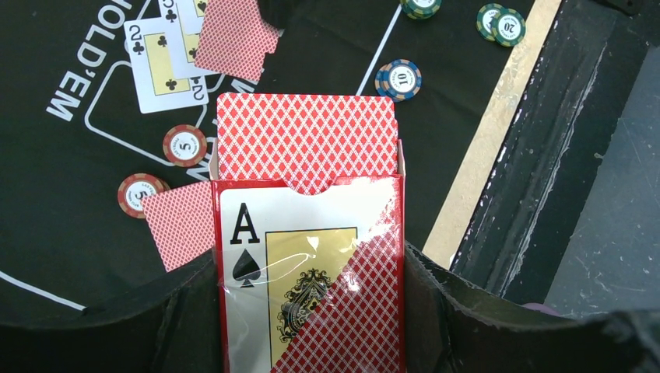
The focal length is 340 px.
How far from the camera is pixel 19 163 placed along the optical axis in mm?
297

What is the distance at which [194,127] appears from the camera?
0.32m

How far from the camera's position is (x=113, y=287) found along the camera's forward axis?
0.31 m

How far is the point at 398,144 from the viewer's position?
4.84 inches

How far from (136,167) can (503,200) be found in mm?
370

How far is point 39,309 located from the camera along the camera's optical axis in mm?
298

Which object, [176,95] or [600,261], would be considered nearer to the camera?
[176,95]

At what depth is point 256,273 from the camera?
0.11m

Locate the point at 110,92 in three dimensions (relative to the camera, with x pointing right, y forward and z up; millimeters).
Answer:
(-209, 307, 91)

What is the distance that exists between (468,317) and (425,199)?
288mm

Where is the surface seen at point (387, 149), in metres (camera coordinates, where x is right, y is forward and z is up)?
(0.019, 0.122, 0.014)

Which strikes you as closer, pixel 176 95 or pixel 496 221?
pixel 176 95

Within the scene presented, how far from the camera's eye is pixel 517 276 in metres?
0.35

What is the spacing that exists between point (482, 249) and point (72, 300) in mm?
401

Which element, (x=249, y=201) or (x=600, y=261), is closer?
(x=249, y=201)

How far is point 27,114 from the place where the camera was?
0.30 metres

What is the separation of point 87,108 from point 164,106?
6.8 centimetres
